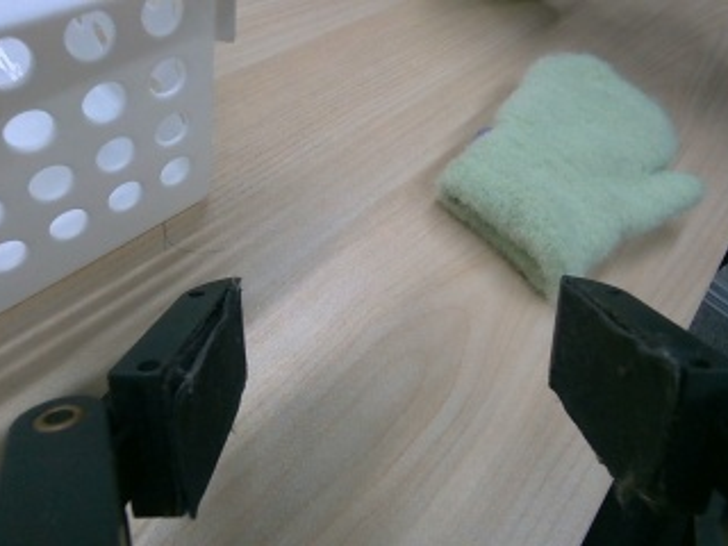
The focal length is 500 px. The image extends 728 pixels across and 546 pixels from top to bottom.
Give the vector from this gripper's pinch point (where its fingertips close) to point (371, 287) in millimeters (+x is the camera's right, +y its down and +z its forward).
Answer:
(-7, -3, 40)

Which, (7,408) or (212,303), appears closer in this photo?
(212,303)

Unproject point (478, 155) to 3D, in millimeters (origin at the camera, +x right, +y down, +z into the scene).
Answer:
(39, -40, 168)

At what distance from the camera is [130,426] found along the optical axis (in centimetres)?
6.5

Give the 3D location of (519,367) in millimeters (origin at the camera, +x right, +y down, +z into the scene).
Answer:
(47, 29, 150)

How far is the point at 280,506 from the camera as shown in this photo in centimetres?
11.5

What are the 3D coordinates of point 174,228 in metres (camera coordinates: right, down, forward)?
(-0.057, -0.013, 0.149)

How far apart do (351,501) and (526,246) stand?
93 millimetres

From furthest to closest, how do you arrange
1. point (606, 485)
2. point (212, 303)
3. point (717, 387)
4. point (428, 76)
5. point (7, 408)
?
point (428, 76) → point (606, 485) → point (7, 408) → point (212, 303) → point (717, 387)

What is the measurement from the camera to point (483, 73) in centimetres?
23.2

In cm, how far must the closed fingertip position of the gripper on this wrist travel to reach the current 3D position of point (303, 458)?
4.6

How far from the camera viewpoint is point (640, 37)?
289 mm

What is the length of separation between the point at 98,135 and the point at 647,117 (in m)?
0.20

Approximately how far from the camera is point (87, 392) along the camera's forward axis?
0.12m

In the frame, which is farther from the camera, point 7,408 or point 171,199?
point 171,199

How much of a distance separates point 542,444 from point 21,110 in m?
0.14

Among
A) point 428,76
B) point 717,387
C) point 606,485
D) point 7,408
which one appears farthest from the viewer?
point 428,76

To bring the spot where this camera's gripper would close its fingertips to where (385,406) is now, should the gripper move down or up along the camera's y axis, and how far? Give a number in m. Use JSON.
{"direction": "down", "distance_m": 0.029}

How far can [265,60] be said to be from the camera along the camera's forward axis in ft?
0.66

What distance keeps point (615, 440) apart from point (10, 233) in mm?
124

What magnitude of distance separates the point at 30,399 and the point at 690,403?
13.2 centimetres

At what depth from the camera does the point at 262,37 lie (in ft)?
0.69

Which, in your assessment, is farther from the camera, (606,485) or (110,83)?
(606,485)

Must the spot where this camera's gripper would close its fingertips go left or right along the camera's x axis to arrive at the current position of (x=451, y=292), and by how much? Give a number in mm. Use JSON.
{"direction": "right", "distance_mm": 19}

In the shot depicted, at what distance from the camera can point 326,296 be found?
148 millimetres

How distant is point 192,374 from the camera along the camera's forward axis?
2.79 inches

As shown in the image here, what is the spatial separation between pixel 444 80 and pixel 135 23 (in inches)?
6.22
